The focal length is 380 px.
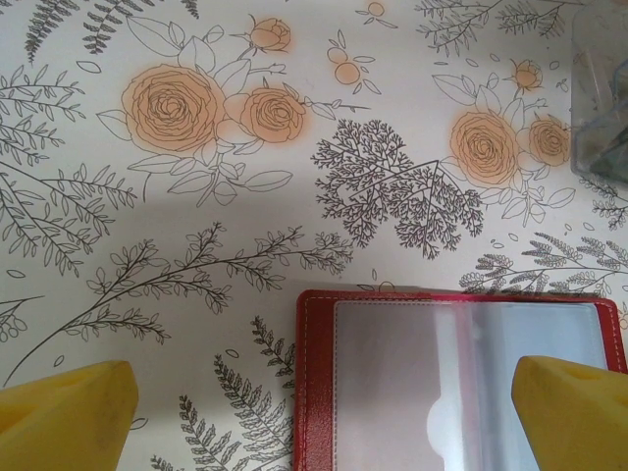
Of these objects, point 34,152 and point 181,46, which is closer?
point 34,152

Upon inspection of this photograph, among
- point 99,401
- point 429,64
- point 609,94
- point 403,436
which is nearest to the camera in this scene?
point 99,401

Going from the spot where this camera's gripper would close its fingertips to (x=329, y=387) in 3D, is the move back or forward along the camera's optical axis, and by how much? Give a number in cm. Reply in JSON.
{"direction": "forward", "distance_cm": 5.3}

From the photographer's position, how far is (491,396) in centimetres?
16.3

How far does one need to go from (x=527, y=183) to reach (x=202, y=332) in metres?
0.17

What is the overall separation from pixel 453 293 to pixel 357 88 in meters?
0.10

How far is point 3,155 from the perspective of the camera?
13.8 cm

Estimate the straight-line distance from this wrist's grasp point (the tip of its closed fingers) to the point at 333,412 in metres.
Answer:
0.06

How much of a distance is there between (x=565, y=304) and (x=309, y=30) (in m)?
0.18

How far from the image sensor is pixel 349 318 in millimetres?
150

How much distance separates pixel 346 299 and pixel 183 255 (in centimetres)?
6.6

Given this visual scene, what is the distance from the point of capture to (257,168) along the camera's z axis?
16.0 centimetres

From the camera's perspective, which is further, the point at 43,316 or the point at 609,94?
the point at 609,94

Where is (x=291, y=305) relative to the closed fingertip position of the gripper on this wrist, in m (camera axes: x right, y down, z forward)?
(-0.012, -0.007, 0.059)

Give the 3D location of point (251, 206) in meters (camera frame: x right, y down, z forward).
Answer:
(-0.027, -0.012, 0.157)

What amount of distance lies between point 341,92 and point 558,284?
5.50 inches

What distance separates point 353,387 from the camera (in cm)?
14.9

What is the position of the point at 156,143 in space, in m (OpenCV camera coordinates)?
(-0.064, -0.037, 0.152)

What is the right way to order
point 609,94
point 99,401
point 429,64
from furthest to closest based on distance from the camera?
1. point 609,94
2. point 429,64
3. point 99,401

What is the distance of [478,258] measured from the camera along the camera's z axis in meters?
0.18

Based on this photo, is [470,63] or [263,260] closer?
[263,260]

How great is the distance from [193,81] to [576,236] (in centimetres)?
19.9

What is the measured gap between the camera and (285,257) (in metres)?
0.16

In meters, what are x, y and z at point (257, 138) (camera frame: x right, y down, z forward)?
(-0.026, -0.042, 0.163)

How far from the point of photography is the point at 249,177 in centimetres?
15.9

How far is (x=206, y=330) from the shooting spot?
143mm

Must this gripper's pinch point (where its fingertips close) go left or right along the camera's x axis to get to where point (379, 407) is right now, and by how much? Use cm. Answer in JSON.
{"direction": "right", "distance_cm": 2.3}
